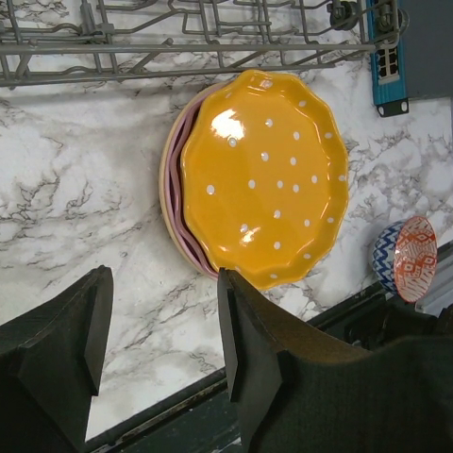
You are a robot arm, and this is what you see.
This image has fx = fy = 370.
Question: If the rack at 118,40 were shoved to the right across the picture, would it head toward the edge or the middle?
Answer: the middle

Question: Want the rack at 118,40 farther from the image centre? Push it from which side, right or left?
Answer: right

